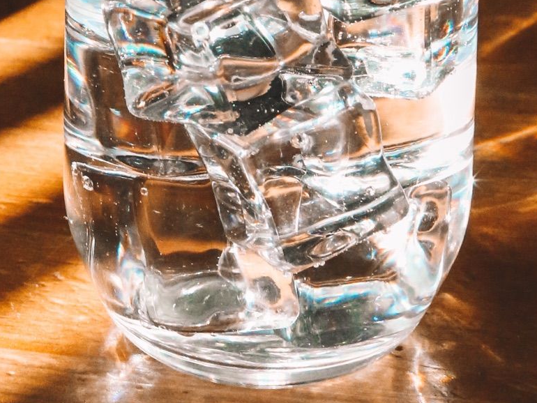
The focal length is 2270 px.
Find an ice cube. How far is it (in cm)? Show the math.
Pixel: (299, 170)
Opposite edges: (190, 123), (402, 215)
Apparent span = √((402 − 190)² + (215 − 123)²) = 231 px
Physical span ≈ 3.9 cm
Depth = focal length × physical span / apparent span = 2270 × 3.9 / 231 = 38.3 cm
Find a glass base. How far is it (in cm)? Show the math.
Pixel: (254, 357)
Opposite edges: (129, 340), (399, 343)
Apparent span = √((399 − 129)² + (343 − 340)²) = 270 px
Physical span ≈ 4.7 cm
Depth = focal length × physical span / apparent span = 2270 × 4.7 / 270 = 39.5 cm
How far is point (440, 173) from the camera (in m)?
0.393
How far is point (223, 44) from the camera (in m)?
0.375
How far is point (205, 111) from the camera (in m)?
0.381
